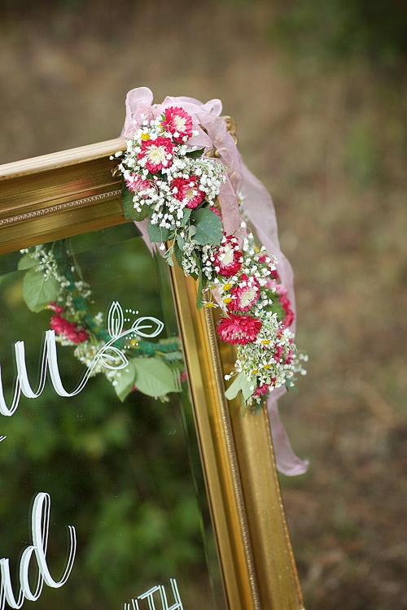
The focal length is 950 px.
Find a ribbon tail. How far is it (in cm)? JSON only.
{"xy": [283, 444], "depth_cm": 98.8}
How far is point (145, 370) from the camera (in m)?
0.86
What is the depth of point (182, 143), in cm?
79.6
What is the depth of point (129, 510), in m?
0.85
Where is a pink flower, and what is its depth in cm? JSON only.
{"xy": [238, 328], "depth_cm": 82.1}
